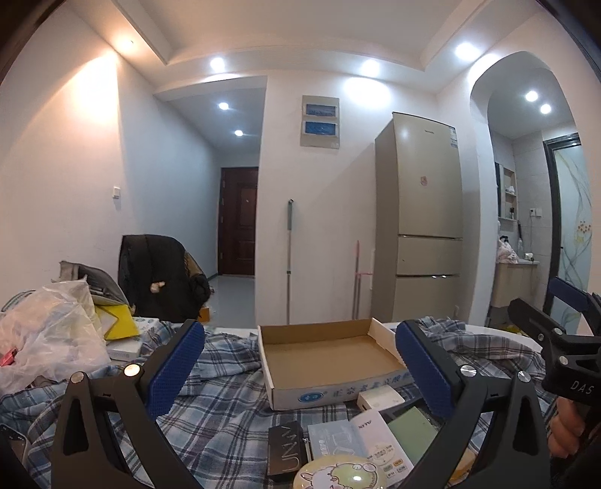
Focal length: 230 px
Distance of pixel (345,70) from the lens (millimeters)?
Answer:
1607
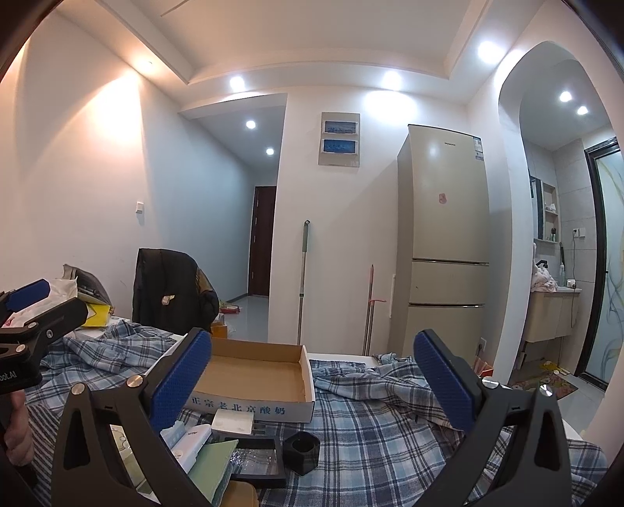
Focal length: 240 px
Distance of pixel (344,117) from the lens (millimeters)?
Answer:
1724
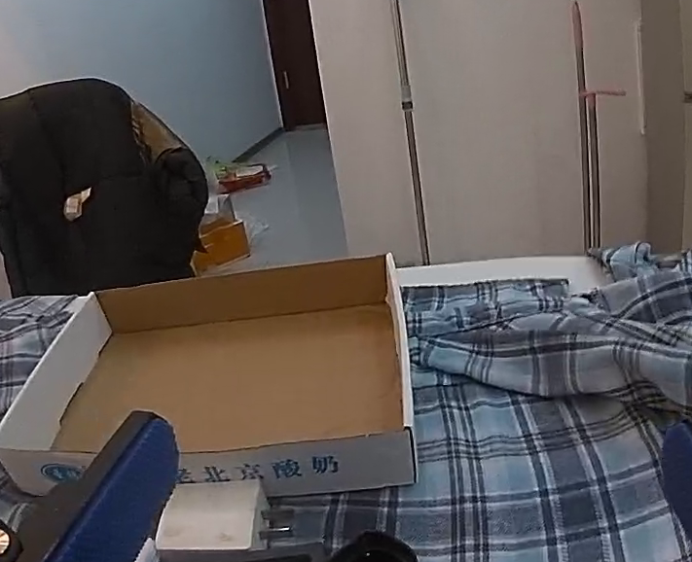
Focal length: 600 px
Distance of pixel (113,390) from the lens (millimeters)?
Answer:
395
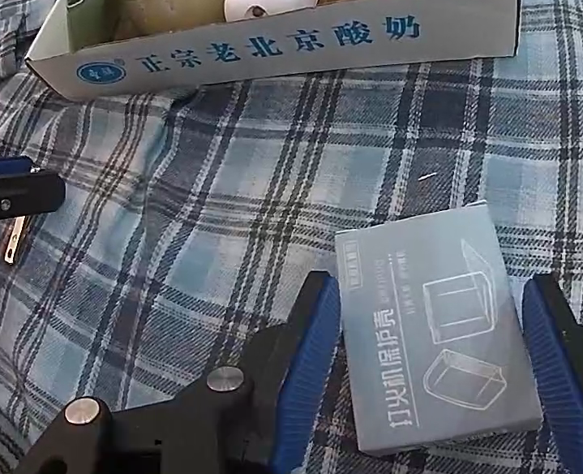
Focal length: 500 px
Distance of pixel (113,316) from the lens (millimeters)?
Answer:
189
